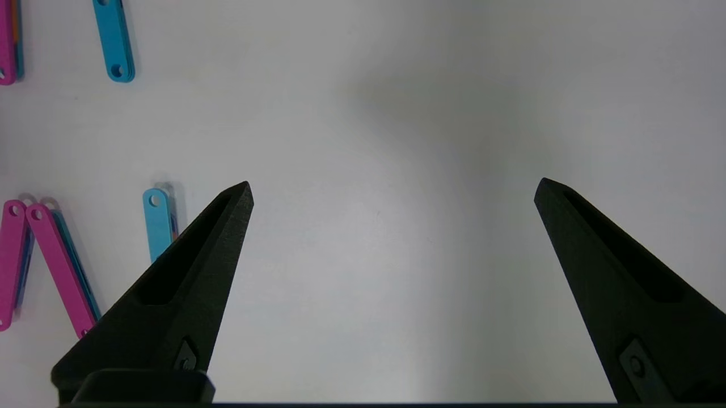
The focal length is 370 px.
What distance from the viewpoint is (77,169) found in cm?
30.7

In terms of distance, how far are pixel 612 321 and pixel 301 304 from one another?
255 millimetres

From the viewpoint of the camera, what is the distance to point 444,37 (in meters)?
0.26

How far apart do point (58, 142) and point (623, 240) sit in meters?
0.39

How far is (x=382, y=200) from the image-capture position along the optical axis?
0.938 ft

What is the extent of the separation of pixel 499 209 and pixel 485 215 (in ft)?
0.04

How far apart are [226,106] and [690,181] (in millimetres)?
345

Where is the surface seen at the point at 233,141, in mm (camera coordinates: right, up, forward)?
(-104, 52, 290)

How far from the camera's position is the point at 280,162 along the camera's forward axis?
0.947ft

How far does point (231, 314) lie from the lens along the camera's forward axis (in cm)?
31.7

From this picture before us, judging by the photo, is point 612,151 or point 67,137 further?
point 67,137

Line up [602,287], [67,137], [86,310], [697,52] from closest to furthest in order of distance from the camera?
[602,287], [697,52], [67,137], [86,310]

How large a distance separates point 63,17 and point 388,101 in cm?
26.1

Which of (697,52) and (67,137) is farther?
(67,137)

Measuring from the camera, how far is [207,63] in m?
0.28

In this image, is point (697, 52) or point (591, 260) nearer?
point (591, 260)

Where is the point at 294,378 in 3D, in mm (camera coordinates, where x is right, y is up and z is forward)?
(-62, -147, 320)

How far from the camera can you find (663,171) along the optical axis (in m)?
0.26

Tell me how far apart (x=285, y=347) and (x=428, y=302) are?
128mm

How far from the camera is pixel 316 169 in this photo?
0.941 ft

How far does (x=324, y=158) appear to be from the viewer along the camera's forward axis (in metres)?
0.28

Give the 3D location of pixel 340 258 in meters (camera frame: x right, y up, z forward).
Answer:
(-0.020, -0.040, 0.298)

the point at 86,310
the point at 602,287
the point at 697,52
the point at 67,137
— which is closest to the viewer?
the point at 602,287
